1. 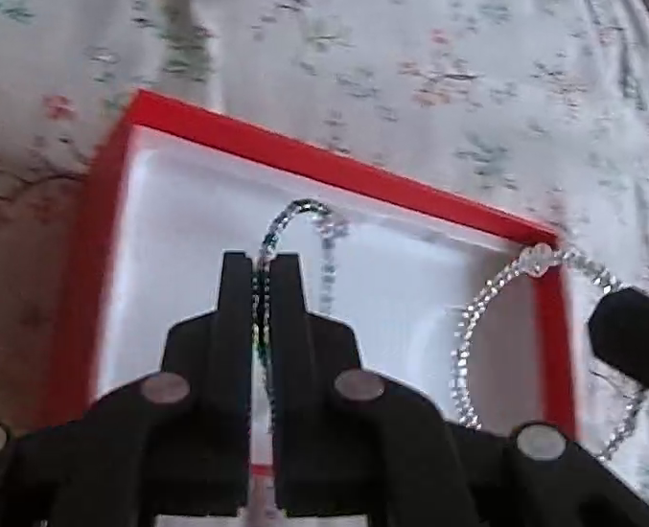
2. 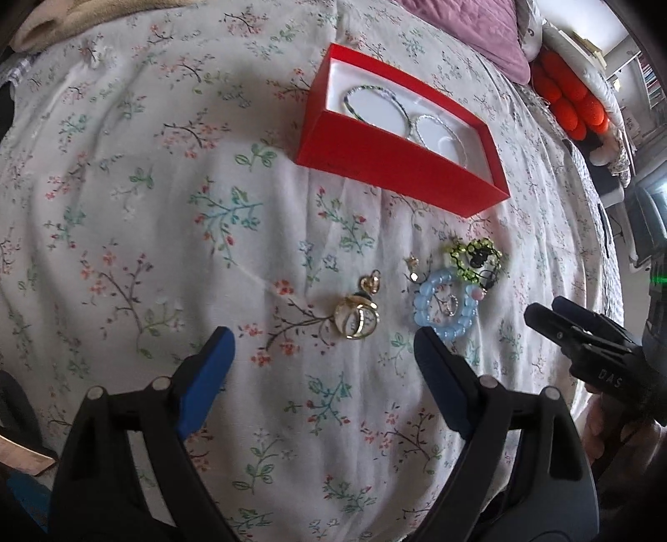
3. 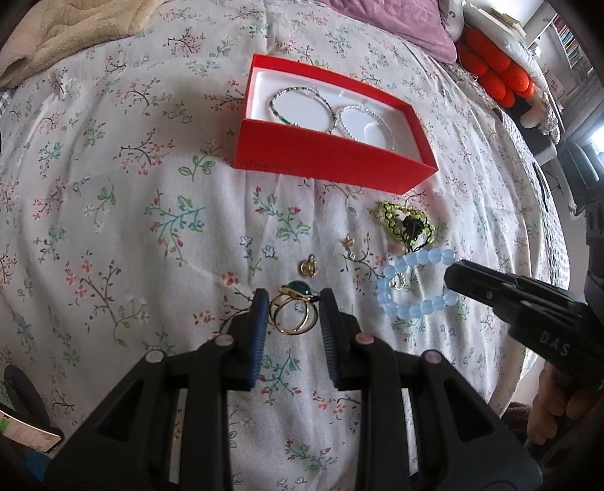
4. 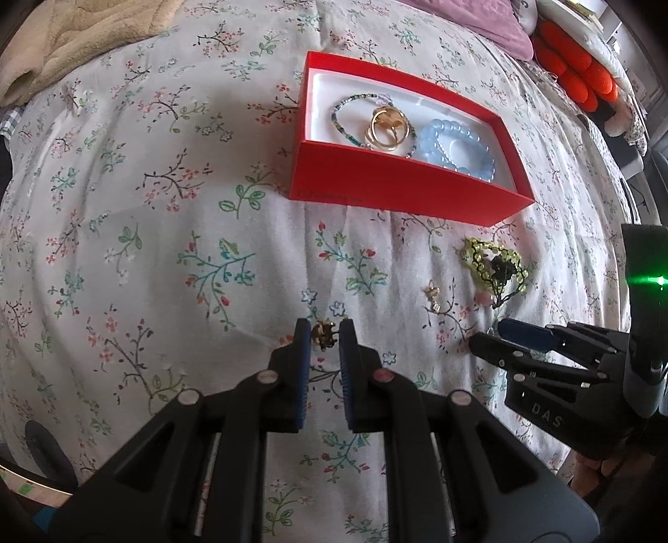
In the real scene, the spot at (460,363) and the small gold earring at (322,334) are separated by 4.3 in, point to point.
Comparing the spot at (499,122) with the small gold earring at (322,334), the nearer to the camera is the small gold earring at (322,334).
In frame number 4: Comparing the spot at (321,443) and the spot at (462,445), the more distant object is the spot at (321,443).
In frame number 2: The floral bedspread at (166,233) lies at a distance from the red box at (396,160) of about 6.2 in.
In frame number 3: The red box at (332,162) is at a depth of 7.0 in.
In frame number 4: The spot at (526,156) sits 9.3 in from the camera.
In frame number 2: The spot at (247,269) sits 5.7 in from the camera.
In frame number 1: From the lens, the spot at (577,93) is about 14.9 in away.
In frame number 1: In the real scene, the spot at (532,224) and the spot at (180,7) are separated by 6.6 in, point to point.
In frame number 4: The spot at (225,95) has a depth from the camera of 6.6 in.
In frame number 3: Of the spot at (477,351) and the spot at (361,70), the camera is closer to the spot at (477,351).
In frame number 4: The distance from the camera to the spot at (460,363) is 6.1 in.
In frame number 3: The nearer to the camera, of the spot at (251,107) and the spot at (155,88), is the spot at (251,107).
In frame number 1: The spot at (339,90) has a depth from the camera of 10.3 in.
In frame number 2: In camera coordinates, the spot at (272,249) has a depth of 6.0 in.
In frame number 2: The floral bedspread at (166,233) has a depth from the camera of 5.3 in.
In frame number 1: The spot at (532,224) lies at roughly 8.8 in from the camera.
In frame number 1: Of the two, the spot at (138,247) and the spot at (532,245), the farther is the spot at (532,245).
